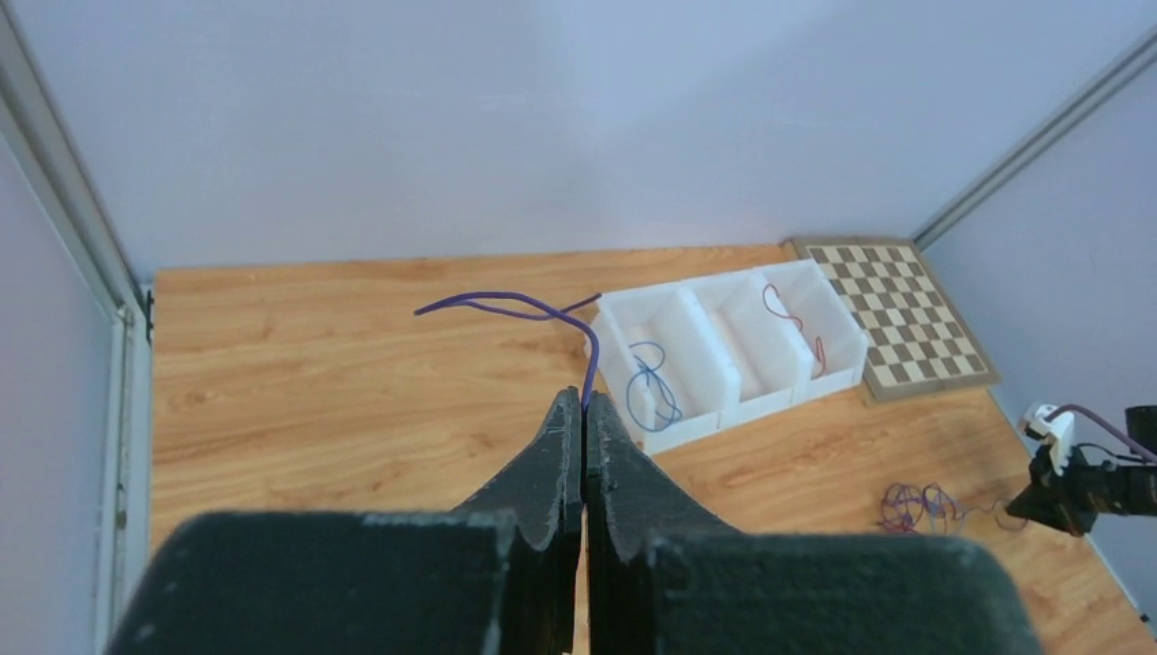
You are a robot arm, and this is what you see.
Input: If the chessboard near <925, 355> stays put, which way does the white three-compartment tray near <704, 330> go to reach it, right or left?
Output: right
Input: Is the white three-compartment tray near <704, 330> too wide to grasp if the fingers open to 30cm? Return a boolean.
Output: false
